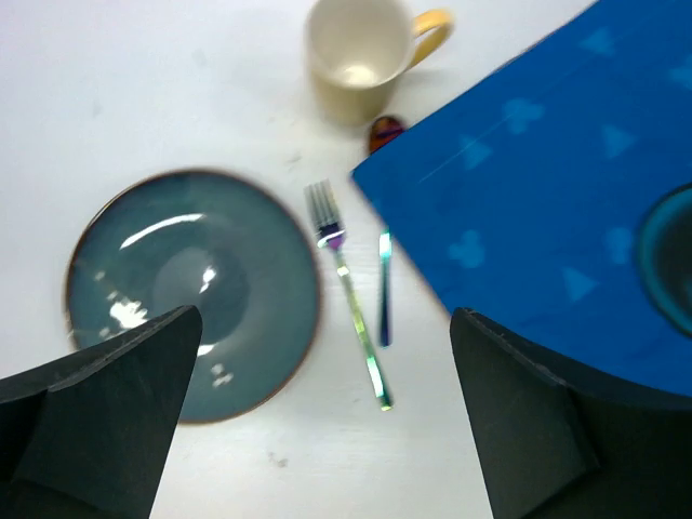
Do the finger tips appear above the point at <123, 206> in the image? no
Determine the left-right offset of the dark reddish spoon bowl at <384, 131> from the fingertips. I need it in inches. right 1.7 inches
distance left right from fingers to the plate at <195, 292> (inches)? left 4.9 inches
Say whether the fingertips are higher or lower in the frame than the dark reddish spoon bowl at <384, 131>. lower
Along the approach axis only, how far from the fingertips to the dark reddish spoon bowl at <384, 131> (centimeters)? 24.8 centimeters
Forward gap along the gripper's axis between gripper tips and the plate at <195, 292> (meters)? 0.136 meters
